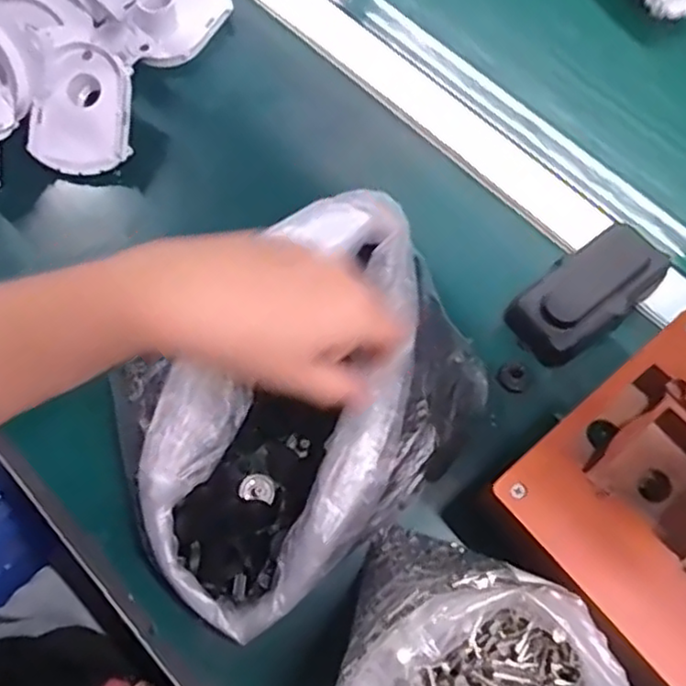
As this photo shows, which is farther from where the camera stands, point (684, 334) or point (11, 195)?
point (11, 195)

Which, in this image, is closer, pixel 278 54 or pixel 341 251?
pixel 341 251

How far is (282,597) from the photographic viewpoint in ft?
1.07

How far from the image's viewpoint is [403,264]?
1.197 ft

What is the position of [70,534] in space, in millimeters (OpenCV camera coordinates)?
(-153, 107, 371)

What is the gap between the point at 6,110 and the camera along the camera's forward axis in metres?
0.44

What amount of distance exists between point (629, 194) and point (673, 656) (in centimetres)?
30.6

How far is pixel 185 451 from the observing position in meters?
0.35

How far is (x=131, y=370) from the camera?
1.229ft

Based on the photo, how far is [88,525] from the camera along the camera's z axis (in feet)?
1.20

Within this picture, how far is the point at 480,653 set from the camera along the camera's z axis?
28.0 centimetres

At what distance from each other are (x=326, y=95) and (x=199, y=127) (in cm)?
9.6

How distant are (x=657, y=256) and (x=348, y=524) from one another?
0.26 m

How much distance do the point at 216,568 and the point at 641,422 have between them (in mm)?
234

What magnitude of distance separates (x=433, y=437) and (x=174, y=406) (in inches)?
5.50

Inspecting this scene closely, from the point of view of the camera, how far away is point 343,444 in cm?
33.6

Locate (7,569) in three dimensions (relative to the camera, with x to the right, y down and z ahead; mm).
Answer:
(-303, 205, 599)

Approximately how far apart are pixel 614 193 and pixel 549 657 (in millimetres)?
329

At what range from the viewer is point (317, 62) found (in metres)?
0.49

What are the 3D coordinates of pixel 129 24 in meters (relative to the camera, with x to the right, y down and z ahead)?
(-0.158, -0.236, 0.491)

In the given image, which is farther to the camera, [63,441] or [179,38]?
[179,38]

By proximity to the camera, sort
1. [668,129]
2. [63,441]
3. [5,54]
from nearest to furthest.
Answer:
1. [63,441]
2. [5,54]
3. [668,129]

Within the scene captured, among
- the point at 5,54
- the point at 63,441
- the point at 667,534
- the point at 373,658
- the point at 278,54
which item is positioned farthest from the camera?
the point at 278,54
